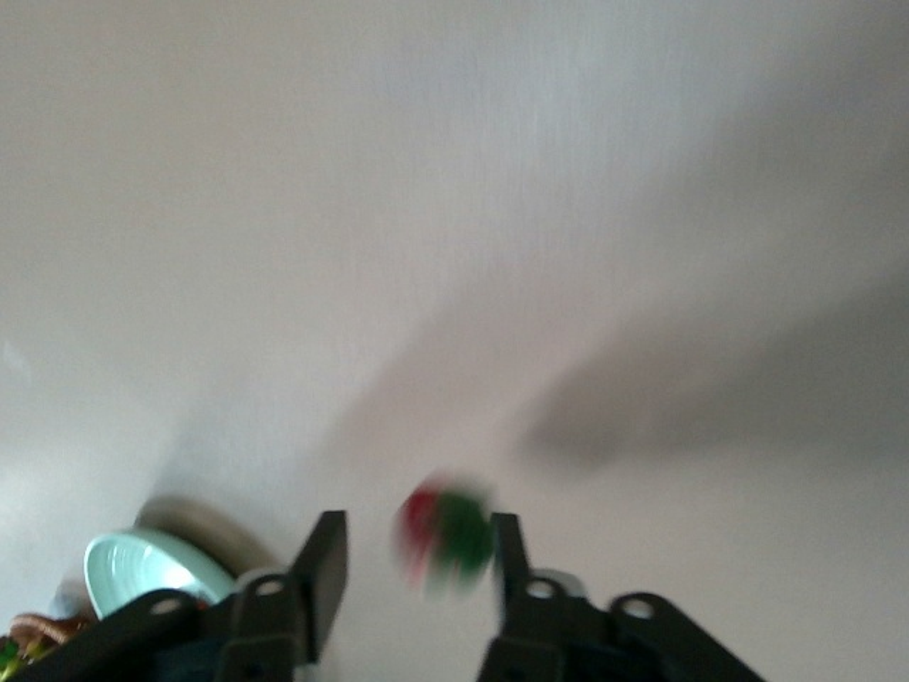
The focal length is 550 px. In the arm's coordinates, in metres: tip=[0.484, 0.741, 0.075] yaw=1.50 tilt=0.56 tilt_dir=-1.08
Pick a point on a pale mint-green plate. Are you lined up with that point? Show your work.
Pale mint-green plate: at (134, 561)
Going straight down, the gripper lands at: (433, 528)
Offset right in the picture ~ -0.286 m
Offset up in the picture ~ -0.182 m
Picture right, in the arm's axes = (cos(yaw), sin(yaw)) = (cos(1.50), sin(1.50)) = (0.071, 0.997)
Picture up, in the arm's axes = (-sin(yaw), cos(yaw)) = (-0.997, 0.071)
Move = offset right * picture right + offset up * picture up = -0.286 * (0.071, 0.997) + (-0.182) * (-0.997, 0.071) = (0.161, -0.298) m
New position = tip + move = (0.484, 0.741) + (0.161, -0.298) = (0.645, 0.443) m
Length of the move = sqrt(0.161**2 + (-0.298)**2) = 0.339 m
Lined up (within 0.02 m)? 0.339 >= 0.02, so no
